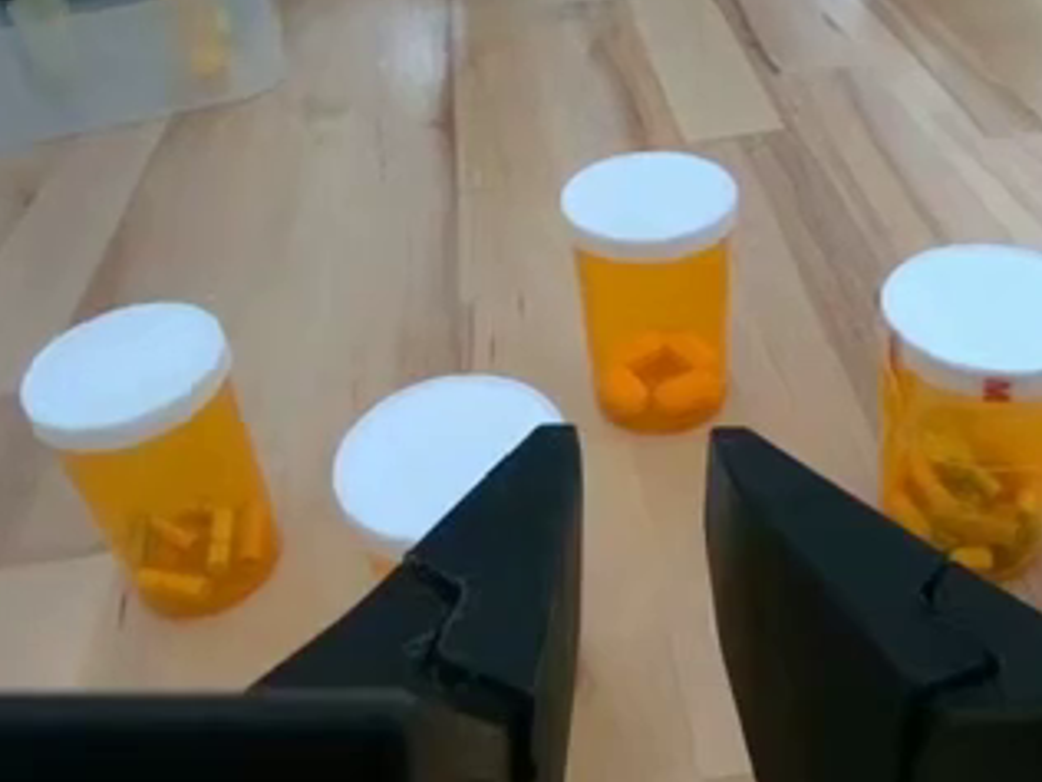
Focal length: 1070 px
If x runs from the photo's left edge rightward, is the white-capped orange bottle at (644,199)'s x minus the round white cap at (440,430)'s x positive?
yes
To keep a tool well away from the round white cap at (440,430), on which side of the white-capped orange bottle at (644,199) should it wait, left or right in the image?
right
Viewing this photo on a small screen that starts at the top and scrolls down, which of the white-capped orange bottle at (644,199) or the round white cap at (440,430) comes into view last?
the round white cap
